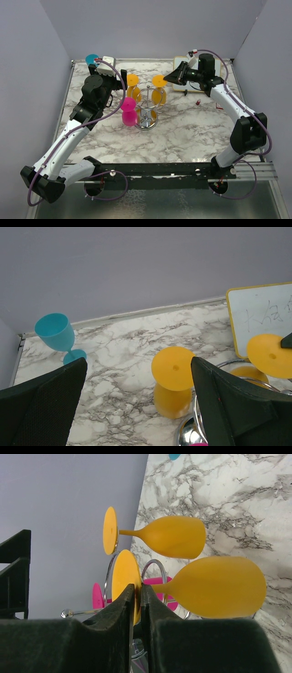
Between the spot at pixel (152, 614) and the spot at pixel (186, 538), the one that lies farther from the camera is the spot at pixel (186, 538).
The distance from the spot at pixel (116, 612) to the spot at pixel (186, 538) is 24.9 centimeters.
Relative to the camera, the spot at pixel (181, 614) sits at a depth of 49.2 centimeters.
